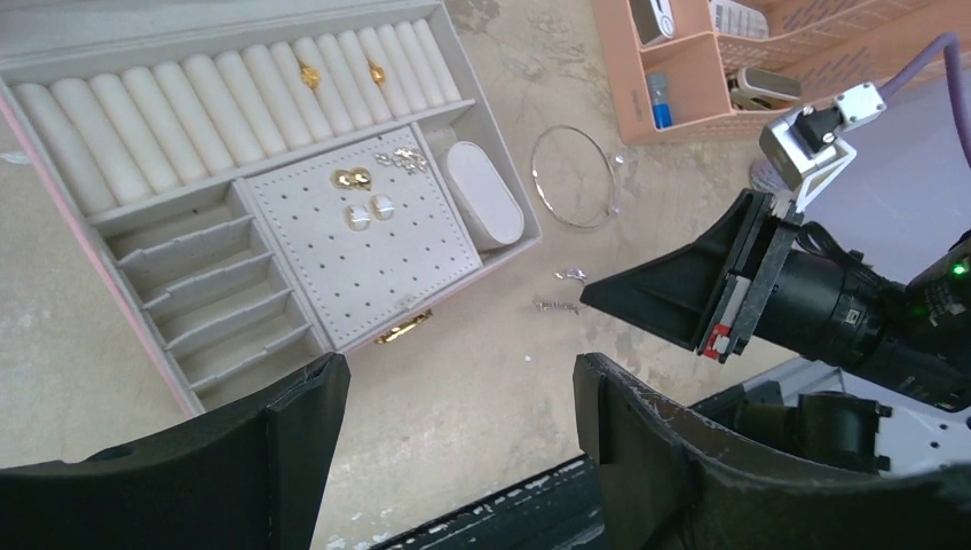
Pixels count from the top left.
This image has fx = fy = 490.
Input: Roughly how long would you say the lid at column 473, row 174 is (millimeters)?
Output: 70 millimetres
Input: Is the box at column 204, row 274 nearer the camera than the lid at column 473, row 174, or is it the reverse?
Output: The box
